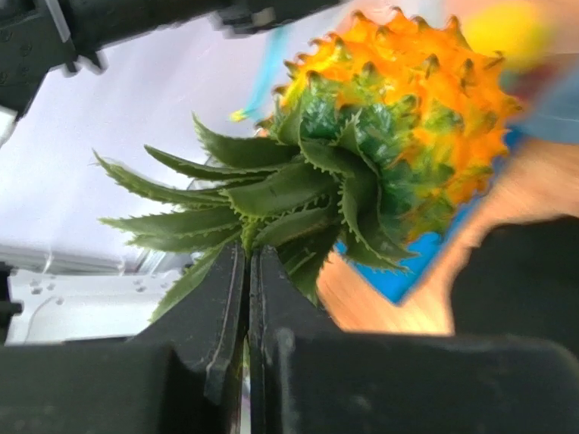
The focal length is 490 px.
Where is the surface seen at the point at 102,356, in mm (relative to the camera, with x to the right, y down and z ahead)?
(-13, 10, 33)

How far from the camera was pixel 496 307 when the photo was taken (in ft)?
1.192

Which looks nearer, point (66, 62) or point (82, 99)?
point (66, 62)

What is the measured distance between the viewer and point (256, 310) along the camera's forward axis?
0.093m

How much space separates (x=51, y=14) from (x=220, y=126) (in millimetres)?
528

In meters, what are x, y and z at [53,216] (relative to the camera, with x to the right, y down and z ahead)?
(-0.393, -0.001, 0.780)

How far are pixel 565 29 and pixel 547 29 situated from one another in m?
0.016

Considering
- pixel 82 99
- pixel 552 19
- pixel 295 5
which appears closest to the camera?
pixel 295 5

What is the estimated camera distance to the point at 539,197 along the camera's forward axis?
18.35 inches

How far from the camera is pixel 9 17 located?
0.894ft

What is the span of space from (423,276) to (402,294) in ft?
0.094

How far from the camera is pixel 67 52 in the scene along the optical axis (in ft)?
0.963

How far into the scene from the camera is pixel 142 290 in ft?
1.643

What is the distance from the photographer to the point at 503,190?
49.0 cm

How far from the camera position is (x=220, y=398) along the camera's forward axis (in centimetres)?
5.3

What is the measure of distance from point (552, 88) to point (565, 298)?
0.170m

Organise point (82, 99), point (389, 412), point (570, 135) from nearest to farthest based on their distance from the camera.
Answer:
1. point (389, 412)
2. point (570, 135)
3. point (82, 99)

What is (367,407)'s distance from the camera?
0.105 ft

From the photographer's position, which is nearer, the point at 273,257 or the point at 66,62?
the point at 273,257

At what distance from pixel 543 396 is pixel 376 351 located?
0.035 feet

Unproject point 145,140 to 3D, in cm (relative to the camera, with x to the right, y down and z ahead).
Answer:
(-23.0, -12.2, 75.6)

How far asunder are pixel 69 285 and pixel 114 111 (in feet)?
1.077

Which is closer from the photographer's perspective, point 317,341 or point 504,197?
point 317,341
